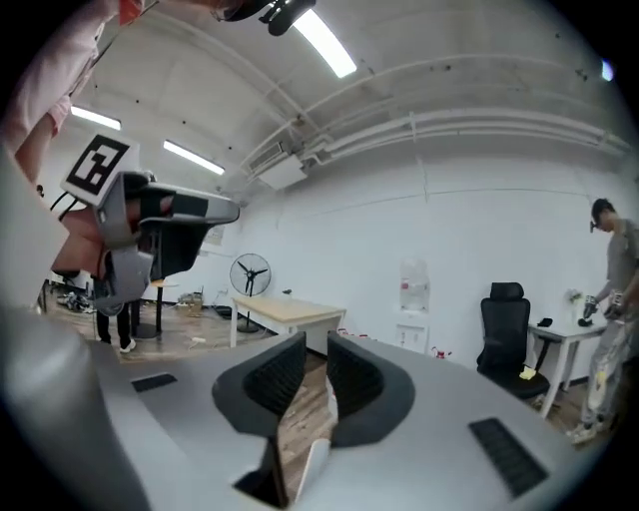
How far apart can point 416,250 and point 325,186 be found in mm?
1826

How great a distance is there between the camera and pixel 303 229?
2620mm

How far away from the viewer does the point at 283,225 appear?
299.2 cm

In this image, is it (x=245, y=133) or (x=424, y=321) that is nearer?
(x=424, y=321)

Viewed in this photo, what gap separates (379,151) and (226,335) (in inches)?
152.17

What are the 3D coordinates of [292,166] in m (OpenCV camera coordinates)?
(-0.437, -1.554, 2.308)

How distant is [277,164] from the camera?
2310mm

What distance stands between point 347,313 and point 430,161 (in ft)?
7.483

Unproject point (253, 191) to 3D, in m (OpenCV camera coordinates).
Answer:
(-1.732, -1.802, 3.687)

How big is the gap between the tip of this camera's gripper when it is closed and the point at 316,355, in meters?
2.293

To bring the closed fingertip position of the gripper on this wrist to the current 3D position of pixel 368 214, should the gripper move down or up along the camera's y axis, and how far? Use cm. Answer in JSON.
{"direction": "up", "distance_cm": 64.9}

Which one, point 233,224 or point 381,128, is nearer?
point 381,128

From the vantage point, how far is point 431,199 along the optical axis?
57.97 inches

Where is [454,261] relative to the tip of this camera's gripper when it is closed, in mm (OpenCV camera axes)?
(1396, -18, 1134)

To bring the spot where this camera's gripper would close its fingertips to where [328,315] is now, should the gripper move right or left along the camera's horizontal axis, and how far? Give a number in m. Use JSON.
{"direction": "right", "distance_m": 0.123}

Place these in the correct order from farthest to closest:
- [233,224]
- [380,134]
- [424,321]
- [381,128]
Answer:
[233,224] > [380,134] > [381,128] > [424,321]

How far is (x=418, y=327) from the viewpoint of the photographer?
111.6cm

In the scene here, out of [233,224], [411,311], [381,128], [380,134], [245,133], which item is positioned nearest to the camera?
[411,311]

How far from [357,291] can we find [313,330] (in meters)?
0.888

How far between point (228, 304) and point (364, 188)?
14.326 feet

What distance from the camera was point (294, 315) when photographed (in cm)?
121.0

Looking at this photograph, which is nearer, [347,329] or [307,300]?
[347,329]

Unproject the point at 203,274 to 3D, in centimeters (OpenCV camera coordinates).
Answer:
(-298.6, 42.7, 340.2)

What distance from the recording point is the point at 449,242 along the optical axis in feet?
4.267

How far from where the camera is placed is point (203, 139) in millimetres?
2095

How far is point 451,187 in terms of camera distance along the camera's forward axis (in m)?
1.339

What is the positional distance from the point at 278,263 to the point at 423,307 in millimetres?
2402
